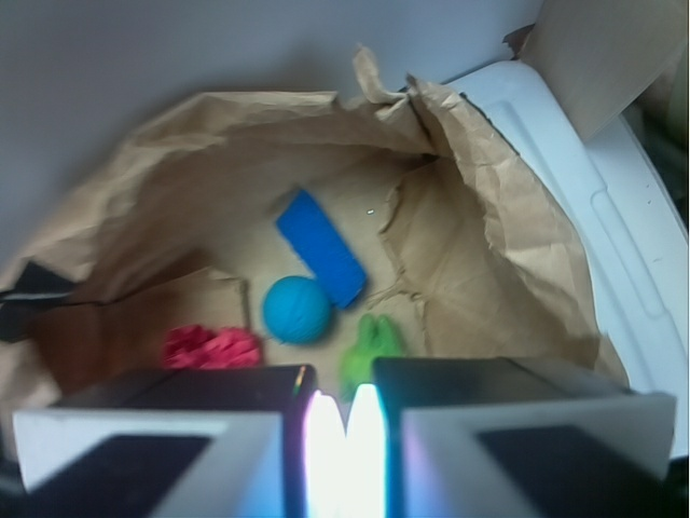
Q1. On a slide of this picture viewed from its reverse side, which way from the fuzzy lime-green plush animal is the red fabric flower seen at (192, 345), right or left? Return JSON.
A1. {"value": "right"}

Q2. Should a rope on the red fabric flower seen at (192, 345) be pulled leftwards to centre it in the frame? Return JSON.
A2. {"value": "no"}

